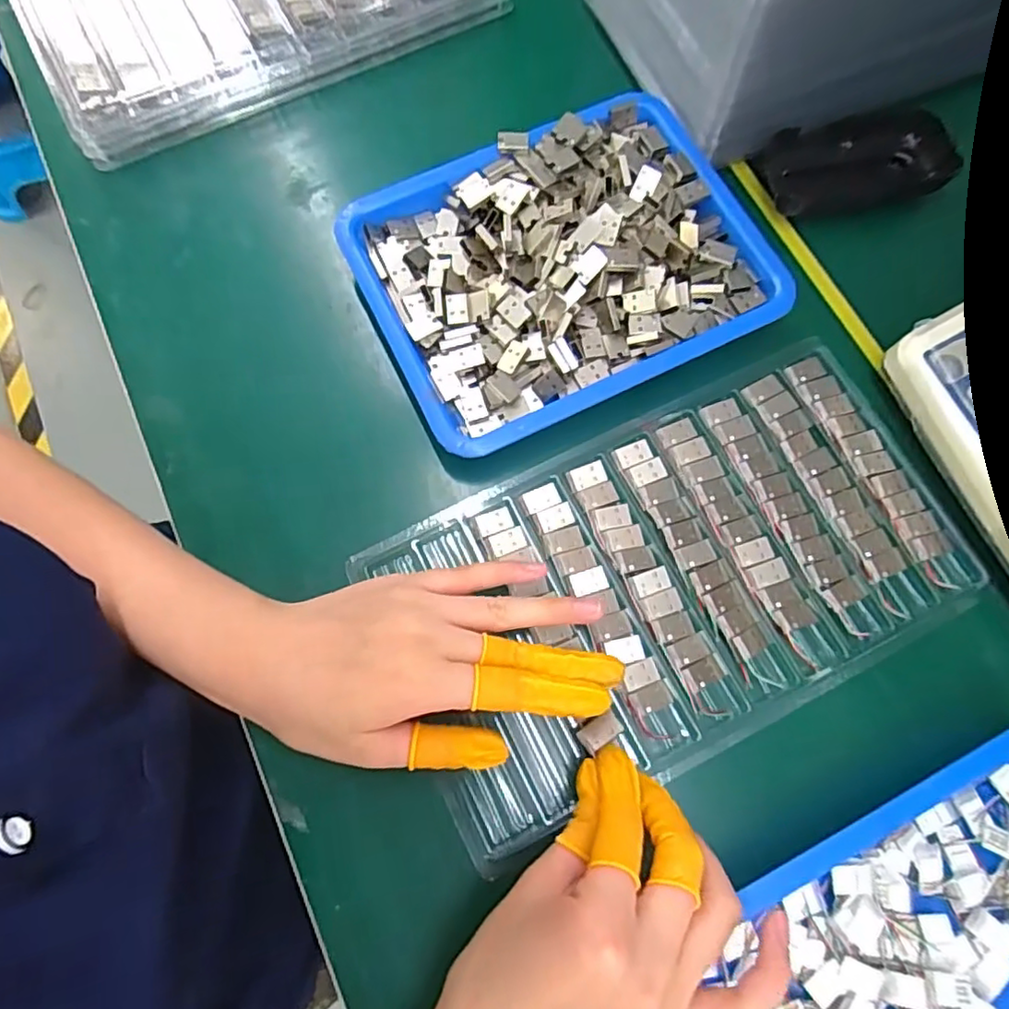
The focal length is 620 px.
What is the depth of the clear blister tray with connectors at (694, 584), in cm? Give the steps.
Opposite edges: (444, 802), (956, 527)
True size: about 29.7 cm
Size in the image = sqrt((956 - 444)^2 + (802 - 527)^2) = 581 px
Depth = focal length * true size / size in the image = 620 * 29.7 / 581 = 31.7 cm
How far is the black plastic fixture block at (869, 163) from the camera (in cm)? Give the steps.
Opposite edges: (762, 185), (954, 142)
True size: about 12.1 cm
Size in the image = sqrt((954 - 762)^2 + (185 - 142)^2) = 197 px
Depth = focal length * true size / size in the image = 620 * 12.1 / 197 = 38.1 cm
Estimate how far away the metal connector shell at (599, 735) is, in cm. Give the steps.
Opposite edges: (581, 744), (618, 720)
True size: about 2.1 cm
Size in the image = sqrt((618 - 581)^2 + (744 - 720)^2) = 44 px
Depth = focal length * true size / size in the image = 620 * 2.1 / 44 = 29.6 cm
